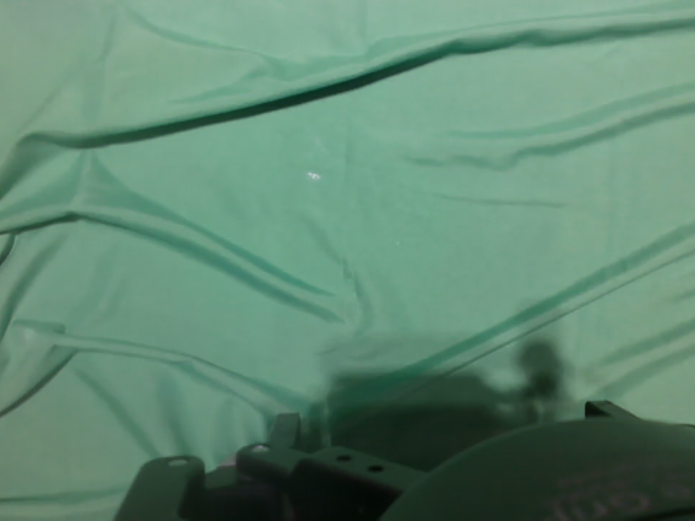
What's the 3D distance point [210, 164] to point [381, 145]?
11.1 centimetres.
How far off is point [471, 372] from whoever took this picture?
42.4 centimetres.
please estimate depth for point [210, 164]
42.0 centimetres.
What's the depth of point [674, 242] in this frame?
42.5 centimetres.
Point [381, 145] is how far from the camera?
42.3 centimetres.
